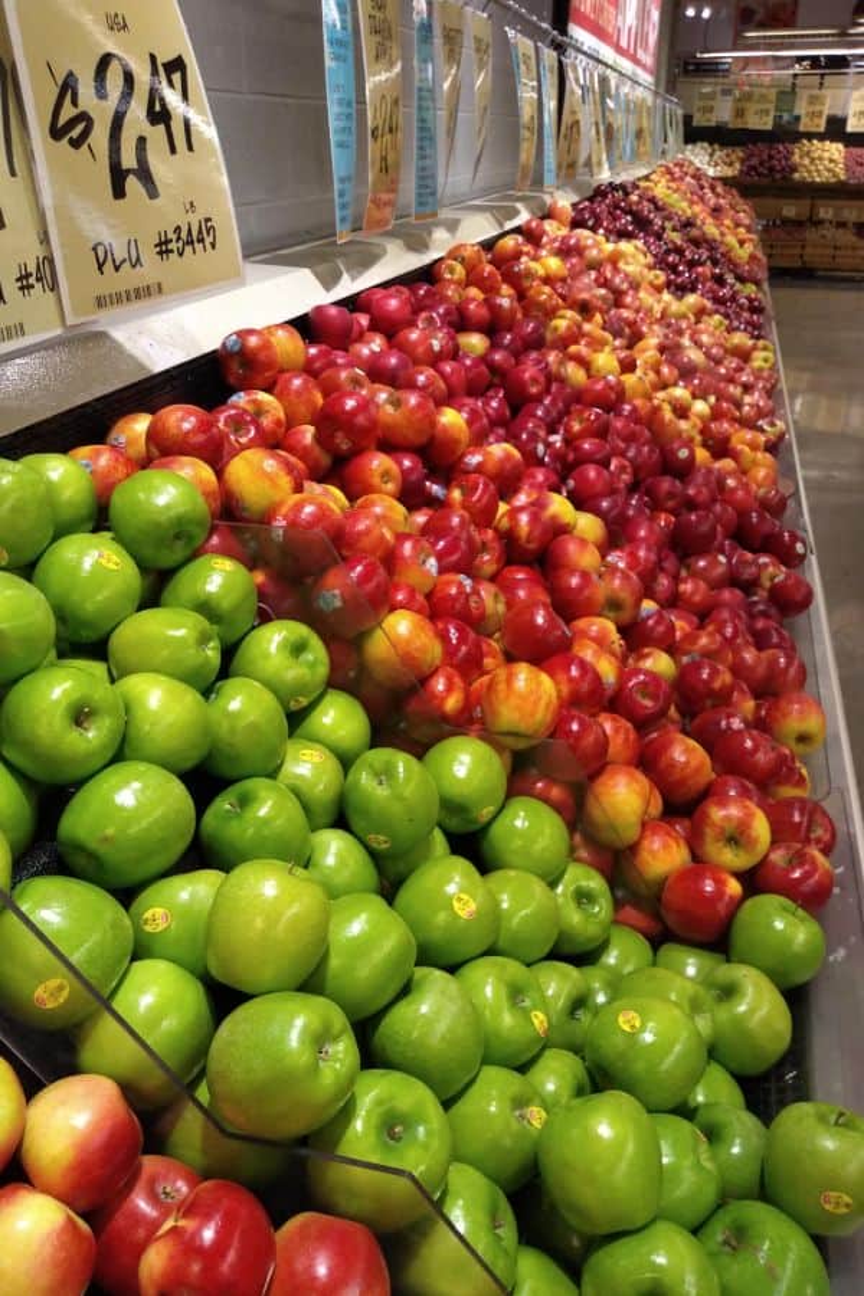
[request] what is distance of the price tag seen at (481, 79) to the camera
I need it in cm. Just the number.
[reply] 183.6
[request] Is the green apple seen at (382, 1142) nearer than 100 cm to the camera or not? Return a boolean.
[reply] True
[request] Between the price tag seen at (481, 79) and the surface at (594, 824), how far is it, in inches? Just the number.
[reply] 49.9
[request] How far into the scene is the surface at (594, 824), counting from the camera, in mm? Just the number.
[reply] 980
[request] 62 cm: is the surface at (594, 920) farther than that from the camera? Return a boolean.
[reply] True
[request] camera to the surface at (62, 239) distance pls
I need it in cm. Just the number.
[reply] 87.7
